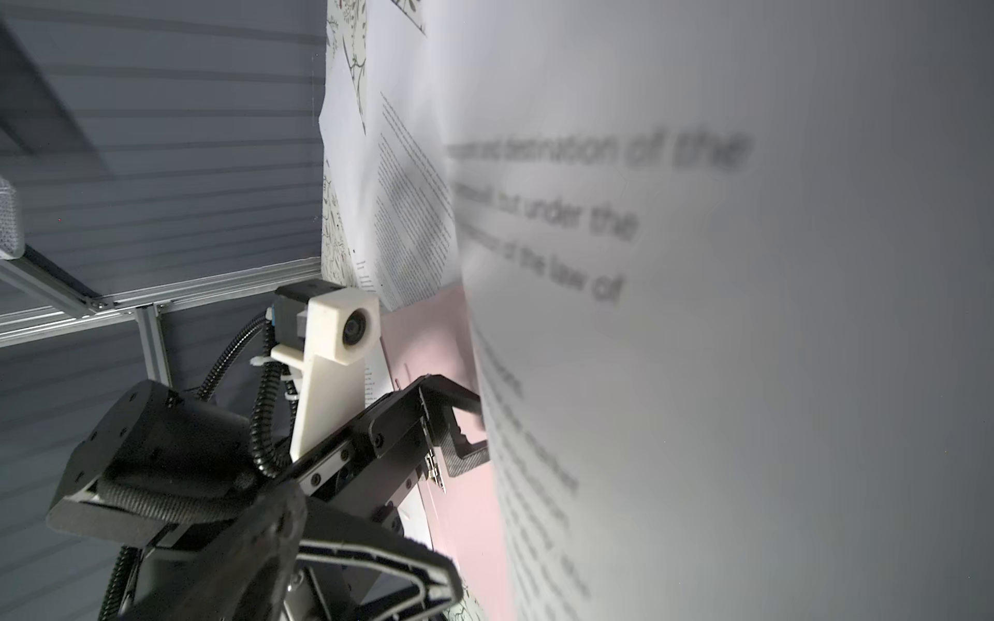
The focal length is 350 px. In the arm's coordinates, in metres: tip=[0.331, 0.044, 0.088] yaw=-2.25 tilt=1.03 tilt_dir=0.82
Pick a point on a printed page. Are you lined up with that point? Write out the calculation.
Printed page: pixel (381, 153)
Spot straight below the gripper: (653, 398)
Gap right in the image ≈ -0.291 m
Gap up in the image ≈ 0.075 m
Image right, in the arm's axes = (cos(yaw), sin(yaw)) = (cos(-2.25), sin(-2.25)) = (-0.628, -0.778)
Image up, in the arm's axes = (-sin(yaw), cos(yaw)) = (0.778, -0.628)
Move = gap right × image right + gap up × image up = -0.291 × (-0.628, -0.778) + 0.075 × (0.778, -0.628) = (0.241, 0.179) m
Target = tip + move = (0.331, 0.044) + (0.241, 0.179) = (0.572, 0.223) m
Distance to move = √(0.241² + 0.179²) = 0.300 m
Lined up (within 0.02 m)? 0.300 ≥ 0.02, so no
